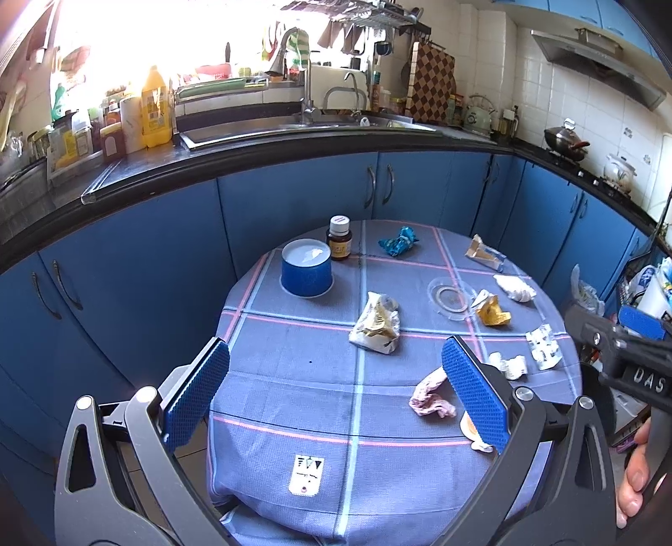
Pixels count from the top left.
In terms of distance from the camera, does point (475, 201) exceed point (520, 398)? yes
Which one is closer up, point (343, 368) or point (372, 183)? point (343, 368)
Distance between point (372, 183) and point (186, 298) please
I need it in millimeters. 493 mm
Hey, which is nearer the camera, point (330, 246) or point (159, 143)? point (330, 246)
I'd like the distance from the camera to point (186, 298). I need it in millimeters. 465 mm
